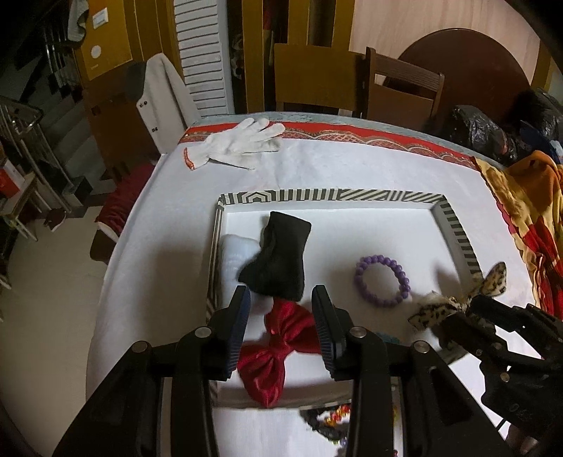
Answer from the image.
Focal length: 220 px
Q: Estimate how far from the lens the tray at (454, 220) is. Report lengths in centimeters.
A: 24.6 centimeters
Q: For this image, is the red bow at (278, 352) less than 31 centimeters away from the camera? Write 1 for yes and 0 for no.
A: 1
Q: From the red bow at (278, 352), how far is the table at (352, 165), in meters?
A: 0.309 meters
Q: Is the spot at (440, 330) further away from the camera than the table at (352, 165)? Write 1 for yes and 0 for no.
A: 0
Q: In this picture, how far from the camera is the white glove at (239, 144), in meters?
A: 0.355 meters
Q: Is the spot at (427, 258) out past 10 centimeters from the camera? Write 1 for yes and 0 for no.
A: 1
